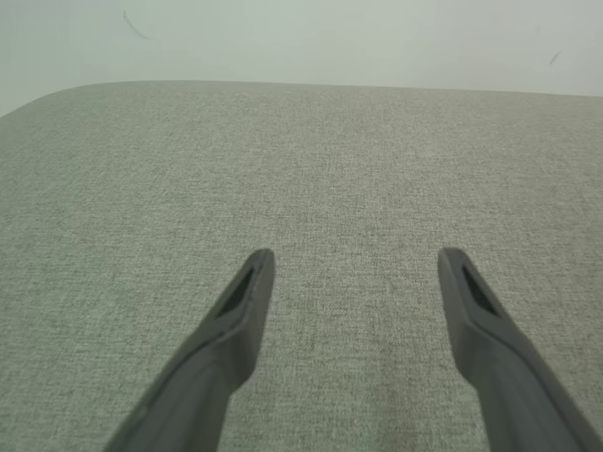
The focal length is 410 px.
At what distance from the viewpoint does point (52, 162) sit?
0.952 feet

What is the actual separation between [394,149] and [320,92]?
13.1 cm

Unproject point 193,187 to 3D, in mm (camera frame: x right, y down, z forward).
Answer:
(-63, -22, 251)

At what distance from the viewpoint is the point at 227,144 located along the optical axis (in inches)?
11.51

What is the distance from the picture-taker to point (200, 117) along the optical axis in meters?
0.334

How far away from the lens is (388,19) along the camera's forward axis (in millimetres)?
527

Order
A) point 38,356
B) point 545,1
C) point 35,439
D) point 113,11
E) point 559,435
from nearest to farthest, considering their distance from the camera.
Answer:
point 559,435
point 35,439
point 38,356
point 545,1
point 113,11

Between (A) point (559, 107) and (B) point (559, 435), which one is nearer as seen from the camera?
(B) point (559, 435)

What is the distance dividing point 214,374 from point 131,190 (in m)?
0.199

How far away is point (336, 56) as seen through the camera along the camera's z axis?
560 millimetres

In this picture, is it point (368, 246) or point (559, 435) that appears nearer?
point (559, 435)

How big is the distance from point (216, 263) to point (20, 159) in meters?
0.194

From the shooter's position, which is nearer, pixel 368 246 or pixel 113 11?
pixel 368 246

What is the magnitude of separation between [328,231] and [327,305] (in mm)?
47

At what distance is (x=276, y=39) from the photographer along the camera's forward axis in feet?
1.829

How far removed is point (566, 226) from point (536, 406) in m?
0.182

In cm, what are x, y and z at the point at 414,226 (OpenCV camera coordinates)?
(6.0, 0.0, 21.2)

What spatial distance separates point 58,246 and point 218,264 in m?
0.085

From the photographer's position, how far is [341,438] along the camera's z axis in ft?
0.451

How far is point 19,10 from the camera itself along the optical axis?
0.566m

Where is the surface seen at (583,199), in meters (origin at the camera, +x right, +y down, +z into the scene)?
(0.166, -0.016, 0.224)

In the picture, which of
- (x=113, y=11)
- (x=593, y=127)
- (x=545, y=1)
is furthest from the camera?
(x=113, y=11)

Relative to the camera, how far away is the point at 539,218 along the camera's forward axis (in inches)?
8.35
